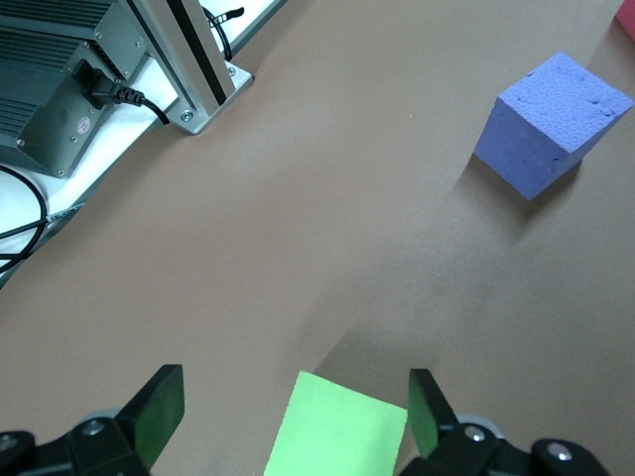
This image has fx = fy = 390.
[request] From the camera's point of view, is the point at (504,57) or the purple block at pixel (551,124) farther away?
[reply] The point at (504,57)
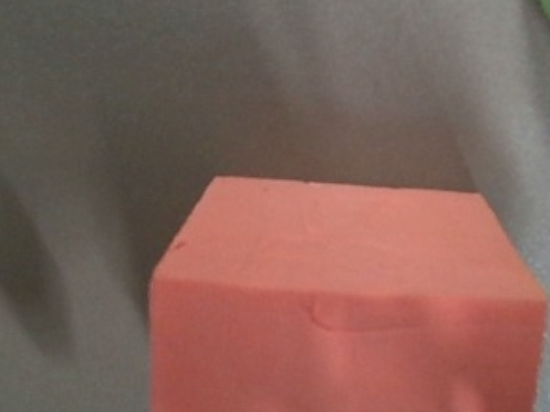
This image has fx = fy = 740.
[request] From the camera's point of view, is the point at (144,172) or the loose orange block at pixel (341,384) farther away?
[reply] The point at (144,172)
